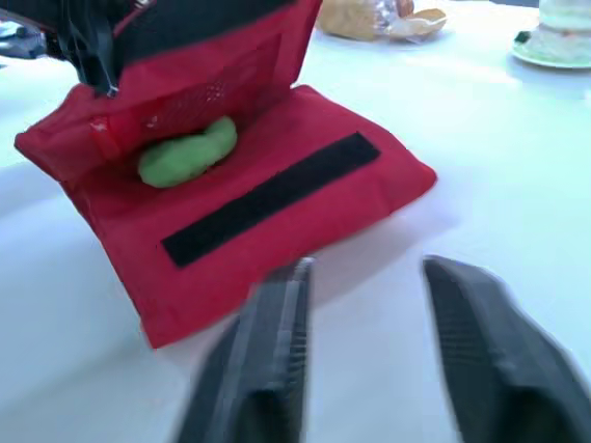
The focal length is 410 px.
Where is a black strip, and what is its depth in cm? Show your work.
Location: (345, 156)
Opposite edges: (169, 254), (369, 142)
Size in pixels = sqrt((369 - 169)**2 + (254 - 142)**2) = 229 px
Actual size ~ 12.7 cm
Depth = focal length * actual size / size in pixels = 410 * 12.7 / 229 = 22.7 cm
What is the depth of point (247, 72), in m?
0.225
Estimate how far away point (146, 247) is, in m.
0.206
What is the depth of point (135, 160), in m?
0.236
